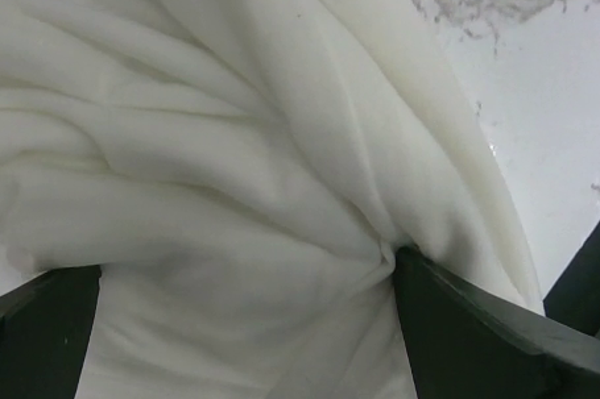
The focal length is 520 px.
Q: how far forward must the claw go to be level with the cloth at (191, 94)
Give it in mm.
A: The fingertips would come level with the cloth at (191, 94) after a forward move of 24 millimetres.
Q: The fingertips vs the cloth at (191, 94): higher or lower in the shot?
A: In the shot, the fingertips appear lower than the cloth at (191, 94).
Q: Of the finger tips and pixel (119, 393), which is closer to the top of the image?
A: The finger tips are nearer the top of the image than pixel (119, 393).
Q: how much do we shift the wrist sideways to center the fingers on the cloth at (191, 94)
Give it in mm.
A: The TCP must translate sideways to align with the cloth at (191, 94), by 13 millimetres left.
